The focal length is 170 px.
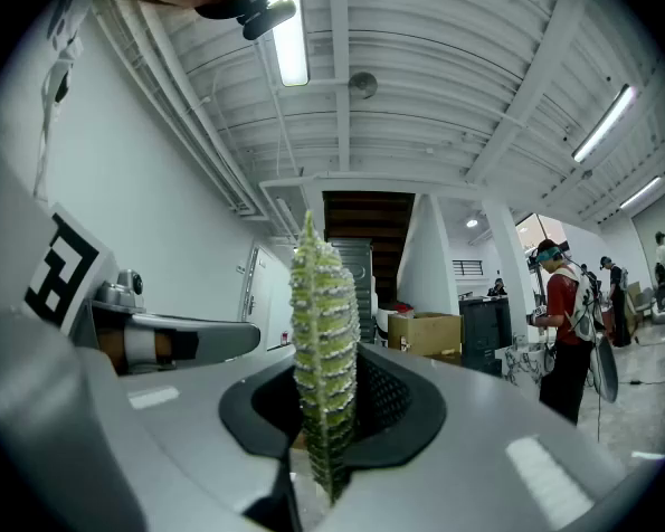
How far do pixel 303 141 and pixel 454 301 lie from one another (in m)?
2.34

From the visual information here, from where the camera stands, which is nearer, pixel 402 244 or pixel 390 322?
pixel 390 322

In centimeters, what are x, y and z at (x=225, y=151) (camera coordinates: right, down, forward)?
(-109.6, -114.6, 134.0)

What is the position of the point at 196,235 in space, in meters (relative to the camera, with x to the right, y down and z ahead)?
(-1.597, -0.346, 1.658)

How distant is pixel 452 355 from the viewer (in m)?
1.07

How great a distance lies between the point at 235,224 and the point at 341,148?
1.88m

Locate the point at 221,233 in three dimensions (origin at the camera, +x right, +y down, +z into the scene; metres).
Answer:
(-1.535, -0.446, 2.085)

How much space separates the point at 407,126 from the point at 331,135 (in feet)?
2.63

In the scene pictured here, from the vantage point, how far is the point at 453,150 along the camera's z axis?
1456mm

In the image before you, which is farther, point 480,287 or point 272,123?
point 480,287

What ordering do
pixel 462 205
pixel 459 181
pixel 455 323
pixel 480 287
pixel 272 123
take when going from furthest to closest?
pixel 480 287 → pixel 462 205 → pixel 459 181 → pixel 272 123 → pixel 455 323

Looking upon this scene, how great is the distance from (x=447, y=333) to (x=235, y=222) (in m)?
2.97

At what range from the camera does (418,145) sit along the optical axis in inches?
59.17

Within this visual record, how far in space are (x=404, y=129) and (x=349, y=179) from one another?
0.81m

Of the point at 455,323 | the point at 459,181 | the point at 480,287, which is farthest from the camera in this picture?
the point at 480,287

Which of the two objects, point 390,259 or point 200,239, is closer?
point 200,239

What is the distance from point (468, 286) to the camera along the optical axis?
3550mm

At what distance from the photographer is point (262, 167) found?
6.246ft

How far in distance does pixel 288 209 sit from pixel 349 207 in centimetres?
87.4

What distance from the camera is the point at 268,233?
3288mm

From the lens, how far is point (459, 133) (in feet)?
4.07

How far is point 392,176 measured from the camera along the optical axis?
1.72 m

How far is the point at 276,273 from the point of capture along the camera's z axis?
372.1cm
